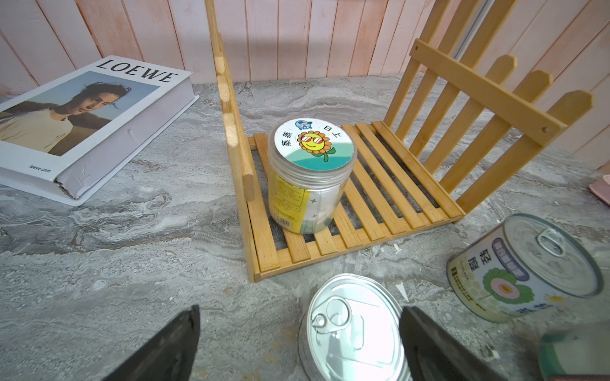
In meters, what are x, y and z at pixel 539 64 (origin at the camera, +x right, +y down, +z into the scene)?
(0.578, -0.294, 0.513)

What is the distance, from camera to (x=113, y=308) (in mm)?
192

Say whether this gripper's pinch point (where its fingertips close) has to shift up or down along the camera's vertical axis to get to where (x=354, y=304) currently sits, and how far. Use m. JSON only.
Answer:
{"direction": "down", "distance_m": 0.026}

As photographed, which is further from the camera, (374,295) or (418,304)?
(418,304)

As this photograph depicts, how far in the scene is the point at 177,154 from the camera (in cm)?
31.8

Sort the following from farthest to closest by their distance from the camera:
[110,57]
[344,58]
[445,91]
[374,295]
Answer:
[344,58]
[110,57]
[445,91]
[374,295]

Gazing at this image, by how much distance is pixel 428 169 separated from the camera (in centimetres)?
32.2

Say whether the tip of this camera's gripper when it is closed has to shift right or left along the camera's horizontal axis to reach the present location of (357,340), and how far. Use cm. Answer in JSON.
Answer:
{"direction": "right", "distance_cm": 4.0}

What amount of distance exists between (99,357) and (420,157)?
46.3 centimetres

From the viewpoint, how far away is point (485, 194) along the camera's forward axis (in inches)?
10.01

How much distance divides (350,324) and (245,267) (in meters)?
0.121

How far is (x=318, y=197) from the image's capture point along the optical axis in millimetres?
190

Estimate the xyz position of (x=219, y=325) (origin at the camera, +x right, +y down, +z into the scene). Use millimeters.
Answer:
(-72, 110, 192)

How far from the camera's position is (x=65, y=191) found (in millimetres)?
237

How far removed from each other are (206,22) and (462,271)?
565 mm

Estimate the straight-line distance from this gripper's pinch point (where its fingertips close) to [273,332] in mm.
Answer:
121

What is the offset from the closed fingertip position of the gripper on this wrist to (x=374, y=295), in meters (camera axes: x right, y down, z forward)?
(0.058, 0.022, 0.069)

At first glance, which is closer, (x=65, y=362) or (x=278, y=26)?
(x=65, y=362)

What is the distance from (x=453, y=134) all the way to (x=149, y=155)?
42.1 cm

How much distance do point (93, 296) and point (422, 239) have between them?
1.168 ft

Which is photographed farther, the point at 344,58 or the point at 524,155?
the point at 344,58

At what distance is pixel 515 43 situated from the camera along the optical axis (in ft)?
1.783

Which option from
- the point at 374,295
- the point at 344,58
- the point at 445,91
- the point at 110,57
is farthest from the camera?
the point at 344,58

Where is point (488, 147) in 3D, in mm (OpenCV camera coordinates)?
(216, -50, 243)

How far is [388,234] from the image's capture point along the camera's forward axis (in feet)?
0.817

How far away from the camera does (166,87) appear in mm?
346

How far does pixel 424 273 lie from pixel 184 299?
0.256 metres
